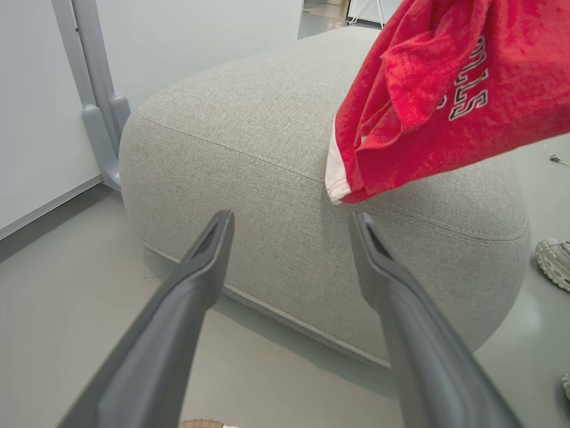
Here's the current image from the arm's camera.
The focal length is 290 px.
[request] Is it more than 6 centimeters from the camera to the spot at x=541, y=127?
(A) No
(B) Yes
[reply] (B)
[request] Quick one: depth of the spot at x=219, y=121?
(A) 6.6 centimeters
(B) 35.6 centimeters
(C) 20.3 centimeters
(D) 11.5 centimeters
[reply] (B)
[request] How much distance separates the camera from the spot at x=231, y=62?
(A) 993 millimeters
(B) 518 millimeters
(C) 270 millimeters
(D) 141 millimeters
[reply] (B)
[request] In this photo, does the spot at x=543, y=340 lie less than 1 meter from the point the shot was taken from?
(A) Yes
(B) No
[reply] (A)
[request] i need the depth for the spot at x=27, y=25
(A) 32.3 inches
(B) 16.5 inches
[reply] (B)
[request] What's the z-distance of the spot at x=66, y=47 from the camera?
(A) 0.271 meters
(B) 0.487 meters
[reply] (B)
